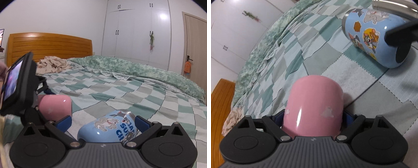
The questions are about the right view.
- depth to the bed at 327,58 (centimeters): 23.7
- camera range to the point at 249,18 (centimeters): 121.1
- the point at 235,48 camera depth (centimeters): 145.7
- depth to the pink cup at 314,103 (centimeters): 10.0
- the point at 324,106 observed depth (centimeters): 9.9
- the point at 362,96 z distance from camera (centimeters): 13.7
